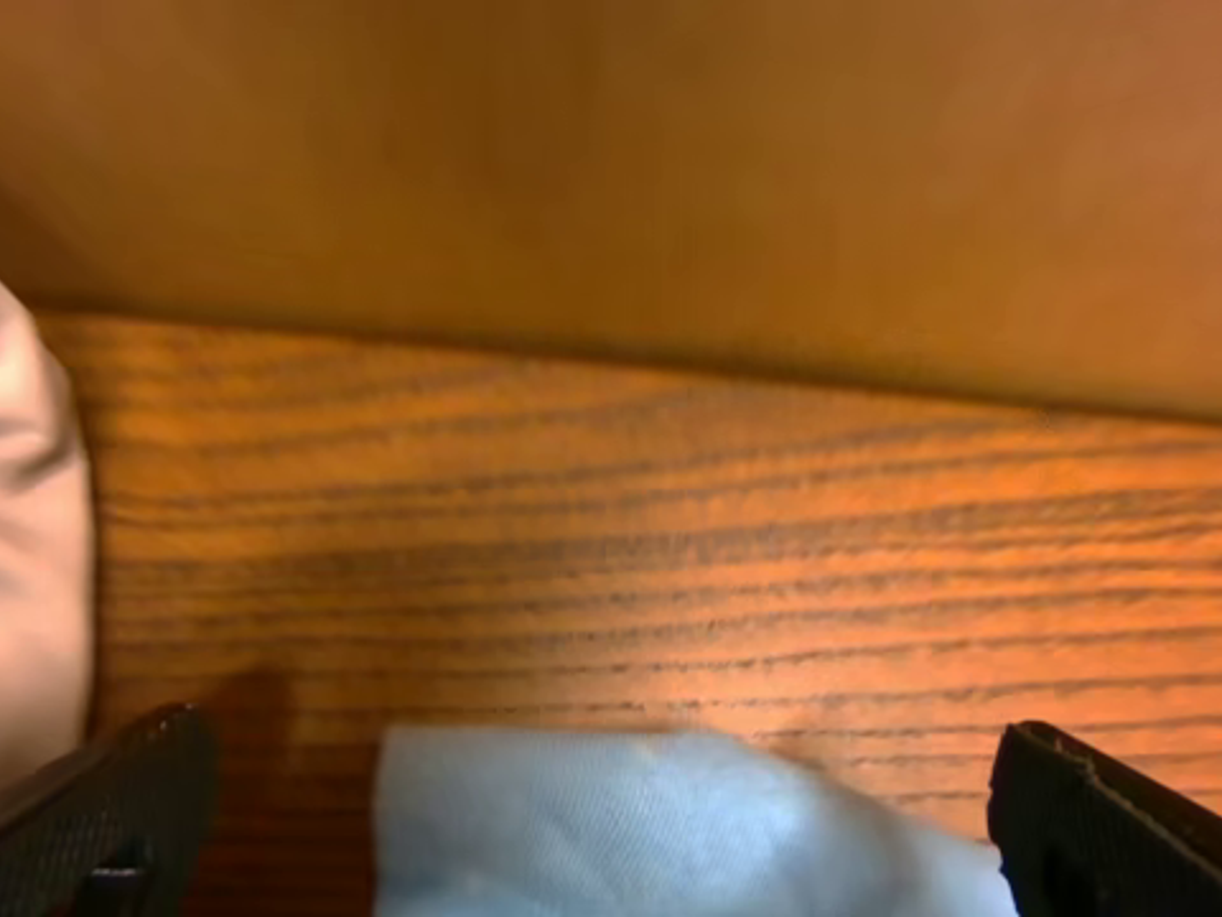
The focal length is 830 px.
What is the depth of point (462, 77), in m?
0.098
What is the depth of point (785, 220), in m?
0.119
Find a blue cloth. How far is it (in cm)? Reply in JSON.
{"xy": [535, 824], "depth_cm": 12.8}
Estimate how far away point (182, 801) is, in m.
0.089
